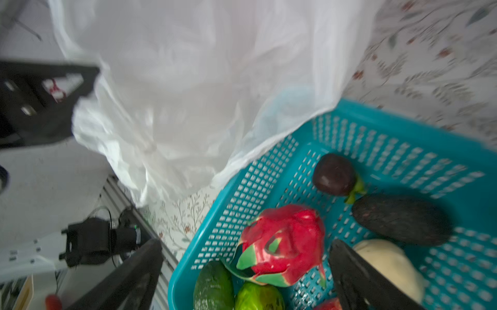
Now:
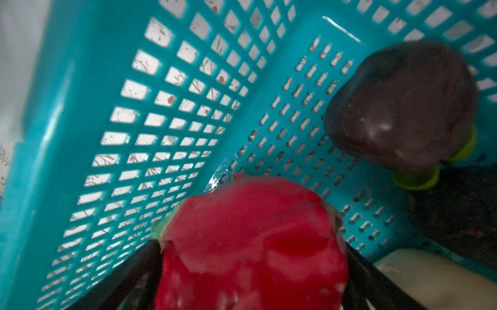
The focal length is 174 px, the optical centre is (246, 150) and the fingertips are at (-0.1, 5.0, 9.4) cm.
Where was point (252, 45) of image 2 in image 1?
[282, 155]
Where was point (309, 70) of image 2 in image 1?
[308, 162]
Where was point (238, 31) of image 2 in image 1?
[277, 152]
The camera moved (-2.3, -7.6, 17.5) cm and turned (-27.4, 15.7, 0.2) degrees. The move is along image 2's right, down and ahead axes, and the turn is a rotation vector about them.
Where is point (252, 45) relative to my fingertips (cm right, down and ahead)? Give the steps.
In image 1: (282, 155)
Lens distortion: small, but non-square pixels can throw off triangulation
Depth ≈ 9.8 cm
Right of the camera ≈ 0.3 cm
Down from the camera ≈ -5.6 cm
From the fingertips = (right, down, depth) − fingertips = (0.3, -5.6, 9.8) − (-0.1, 5.0, 9.4) = (0.4, -10.6, 0.4) cm
Between the fingers? no
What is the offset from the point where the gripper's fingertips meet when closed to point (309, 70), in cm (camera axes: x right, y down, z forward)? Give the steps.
In image 1: (308, 162)
Lens distortion: small
Corrected for the turn = (308, 162) rotated by (27.4, -15.7, -0.2) degrees = (260, 76)
Disparity in x = 260 − 309 = -49 px
Pixels from centre = 260 − 246 = 14 px
Depth = (focal length × move right − pixels from centre × move ahead) ÷ disparity = (174 × (-2.3) − 14 × 17.5) ÷ (-49) = (-400.2 − 245) ÷ (-49) = -645.2 ÷ (-49) = 13.2 cm
Right of the camera ≈ 4.8 cm
Down from the camera ≈ -5.7 cm
From the fingertips = (right, down, depth) − fingertips = (4.8, -5.7, 13.2) − (-0.1, 5.0, 9.4) = (4.9, -10.7, 3.8) cm
Between the fingers? no
